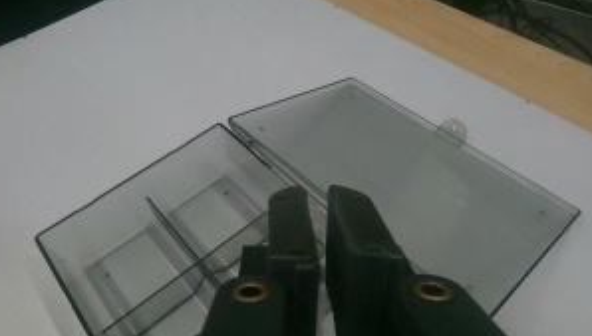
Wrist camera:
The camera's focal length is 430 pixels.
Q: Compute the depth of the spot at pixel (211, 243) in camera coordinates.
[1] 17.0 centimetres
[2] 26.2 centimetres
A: 2
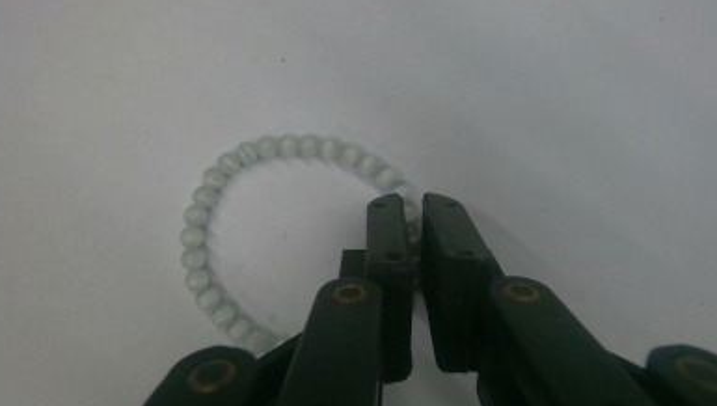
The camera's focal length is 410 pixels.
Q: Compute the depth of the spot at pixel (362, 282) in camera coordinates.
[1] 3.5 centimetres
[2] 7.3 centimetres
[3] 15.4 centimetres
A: 2
